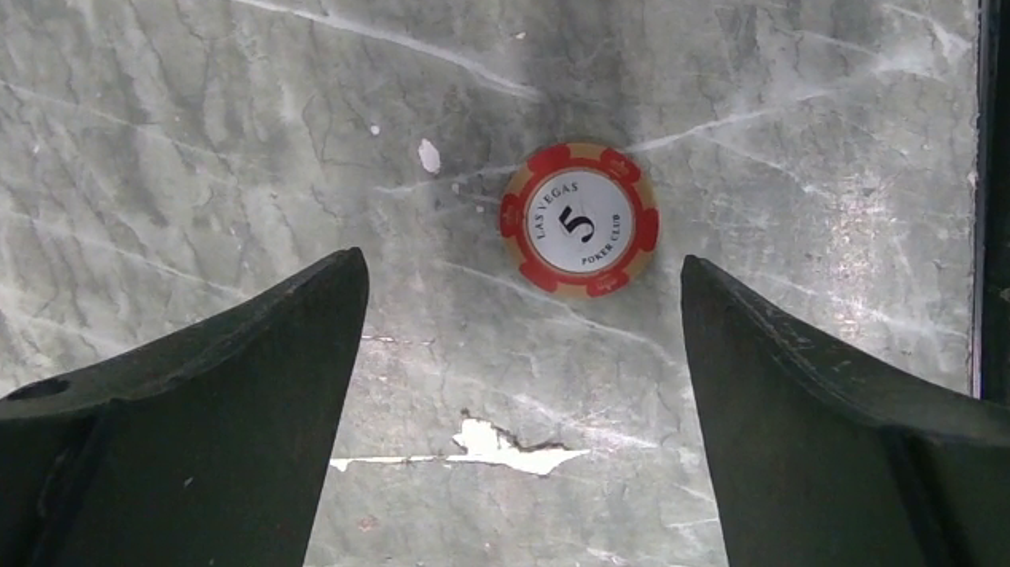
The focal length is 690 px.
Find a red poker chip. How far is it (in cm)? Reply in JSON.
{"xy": [577, 209], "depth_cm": 17.3}
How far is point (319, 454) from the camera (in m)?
0.122
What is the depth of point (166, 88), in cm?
17.8
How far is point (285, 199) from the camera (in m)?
0.181
